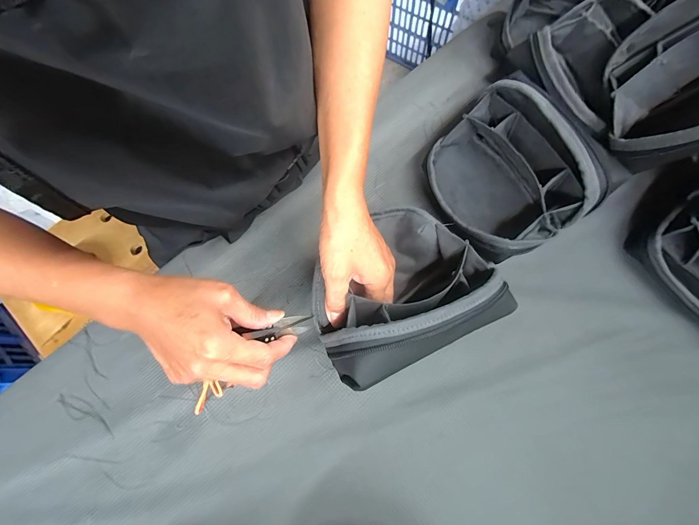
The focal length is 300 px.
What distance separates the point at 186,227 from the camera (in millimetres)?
368

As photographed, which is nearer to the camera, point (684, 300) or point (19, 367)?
point (684, 300)

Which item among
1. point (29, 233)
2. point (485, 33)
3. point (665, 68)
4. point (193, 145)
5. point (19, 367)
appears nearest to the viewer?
point (193, 145)

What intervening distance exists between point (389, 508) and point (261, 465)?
0.439 feet

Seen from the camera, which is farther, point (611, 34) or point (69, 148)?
point (611, 34)

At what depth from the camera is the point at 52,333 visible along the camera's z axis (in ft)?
1.952

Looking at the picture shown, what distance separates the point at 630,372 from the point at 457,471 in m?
0.216

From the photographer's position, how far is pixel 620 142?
28.0cm

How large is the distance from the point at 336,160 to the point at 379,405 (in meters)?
0.255

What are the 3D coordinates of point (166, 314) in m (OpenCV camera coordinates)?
(-0.127, 0.036, 0.212)

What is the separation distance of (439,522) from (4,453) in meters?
0.453

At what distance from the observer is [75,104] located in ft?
0.475

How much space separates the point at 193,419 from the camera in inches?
12.83

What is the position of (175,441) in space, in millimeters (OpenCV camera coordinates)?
(-182, 188, 320)

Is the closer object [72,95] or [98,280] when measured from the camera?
[72,95]

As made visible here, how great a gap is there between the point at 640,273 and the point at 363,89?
1.278ft

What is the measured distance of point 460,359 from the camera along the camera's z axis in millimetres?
339

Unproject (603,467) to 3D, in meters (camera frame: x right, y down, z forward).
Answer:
(0.260, 0.211, 0.312)

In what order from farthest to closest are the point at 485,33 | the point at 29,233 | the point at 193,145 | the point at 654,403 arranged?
the point at 485,33, the point at 654,403, the point at 29,233, the point at 193,145

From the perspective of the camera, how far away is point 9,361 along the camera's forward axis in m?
0.765

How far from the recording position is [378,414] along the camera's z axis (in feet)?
1.073

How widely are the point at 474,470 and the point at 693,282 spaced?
30.8 centimetres

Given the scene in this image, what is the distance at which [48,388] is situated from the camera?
1.098 ft
